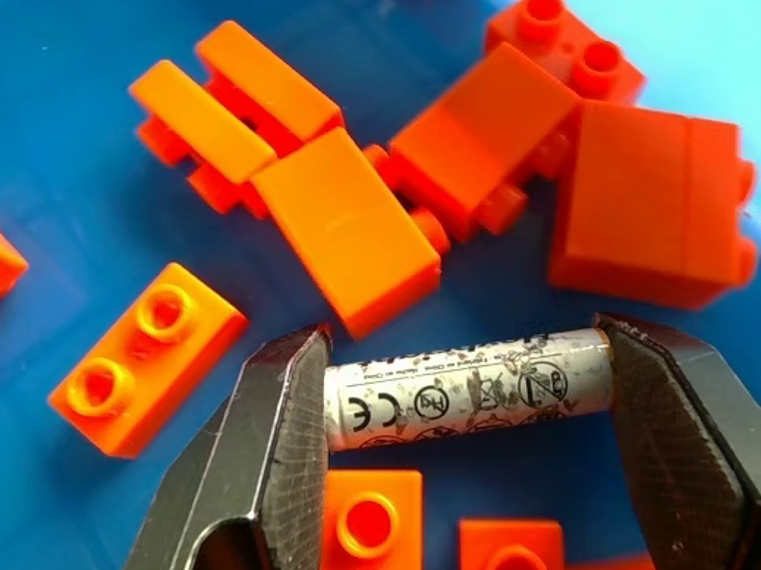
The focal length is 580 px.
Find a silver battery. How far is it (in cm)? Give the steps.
Pixel: (543, 378)
Opposite edges: (325, 411), (609, 368)
Apparent span = √((609 - 325)² + (411 - 368)²) = 287 px
Physical span ≈ 4.7 cm
Distance = focal length · physical span / apparent span = 580 · 4.7 / 287 = 9.5 cm
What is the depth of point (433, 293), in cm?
10.7
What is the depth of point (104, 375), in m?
0.10
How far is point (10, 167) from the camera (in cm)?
12.2
